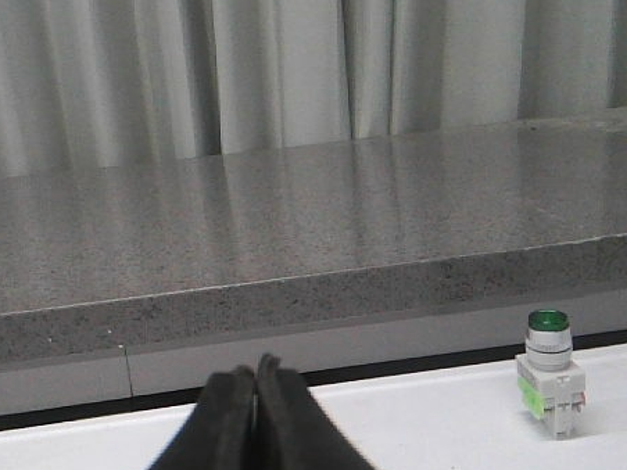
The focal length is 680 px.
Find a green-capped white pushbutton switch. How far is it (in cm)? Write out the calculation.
Pixel: (548, 391)
Opposite edges: (532, 312), (568, 437)
Span in the image = √((568 - 532)² + (437 - 312)²) = 130 px
Physical span ≈ 8.6 cm
Depth = focal length × physical span / span in the image = 680 × 8.6 / 130 = 45.0 cm
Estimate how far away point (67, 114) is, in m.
1.109
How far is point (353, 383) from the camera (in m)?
0.551
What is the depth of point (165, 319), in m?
0.523
